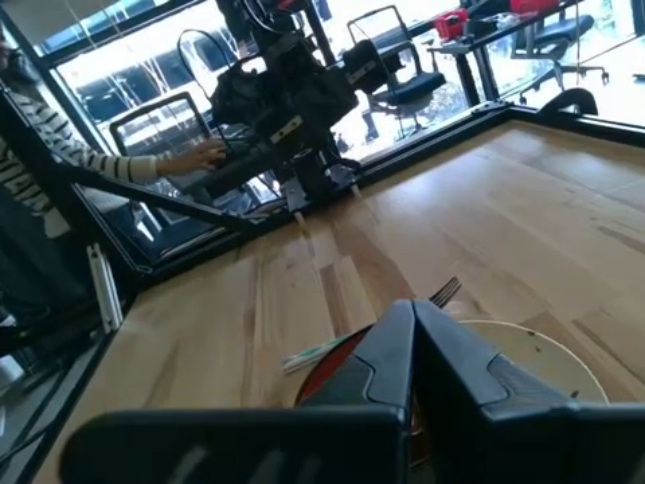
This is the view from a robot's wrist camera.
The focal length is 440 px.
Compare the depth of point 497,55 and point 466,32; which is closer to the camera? Point 466,32
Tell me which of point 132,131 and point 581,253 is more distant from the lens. Point 132,131
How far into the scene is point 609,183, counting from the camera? 0.44 meters
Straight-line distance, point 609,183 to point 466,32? 2.34 meters
